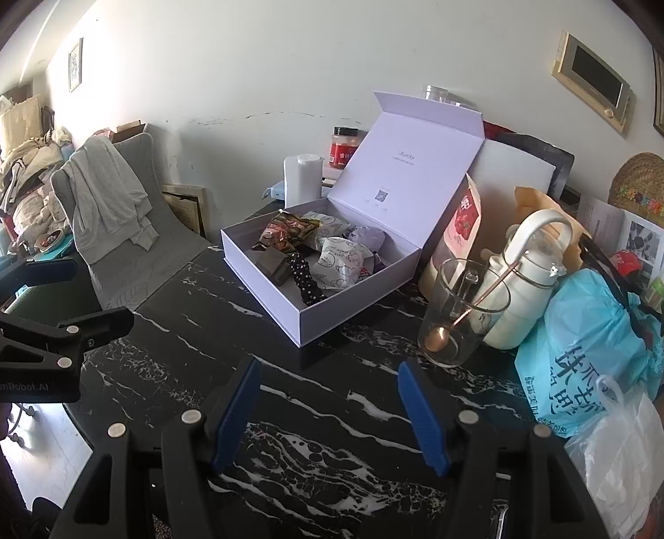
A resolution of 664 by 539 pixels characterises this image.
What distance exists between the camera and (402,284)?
42.0 cm

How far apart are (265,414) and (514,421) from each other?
29.1cm

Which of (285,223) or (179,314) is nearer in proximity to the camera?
(179,314)

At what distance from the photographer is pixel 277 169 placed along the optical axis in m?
0.81

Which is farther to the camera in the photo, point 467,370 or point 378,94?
point 378,94

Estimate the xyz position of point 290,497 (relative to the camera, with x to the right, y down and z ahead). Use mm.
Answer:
(-37, 201, 177)

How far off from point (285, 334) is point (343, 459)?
0.17 metres

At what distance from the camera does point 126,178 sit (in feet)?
2.46

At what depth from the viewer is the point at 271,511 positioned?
164 millimetres

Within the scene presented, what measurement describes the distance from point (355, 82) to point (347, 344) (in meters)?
0.63

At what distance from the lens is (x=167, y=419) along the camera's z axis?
21.9 centimetres

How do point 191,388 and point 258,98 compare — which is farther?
point 258,98

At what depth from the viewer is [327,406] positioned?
0.846ft

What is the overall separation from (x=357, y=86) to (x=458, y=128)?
1.091ft

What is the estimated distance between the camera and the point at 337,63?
0.56 metres

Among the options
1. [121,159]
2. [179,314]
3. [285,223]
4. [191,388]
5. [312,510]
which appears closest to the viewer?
[312,510]

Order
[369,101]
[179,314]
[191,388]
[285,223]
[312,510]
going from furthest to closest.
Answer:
[369,101], [285,223], [179,314], [191,388], [312,510]

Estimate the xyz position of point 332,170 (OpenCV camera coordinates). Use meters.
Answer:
(0.002, -0.255, 0.672)

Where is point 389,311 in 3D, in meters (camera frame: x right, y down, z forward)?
(0.081, 0.059, 0.374)

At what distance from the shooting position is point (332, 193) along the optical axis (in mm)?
525

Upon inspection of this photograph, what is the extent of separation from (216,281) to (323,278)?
0.17 meters

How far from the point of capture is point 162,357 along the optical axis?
28.0 centimetres

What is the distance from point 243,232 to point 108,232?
0.67 m
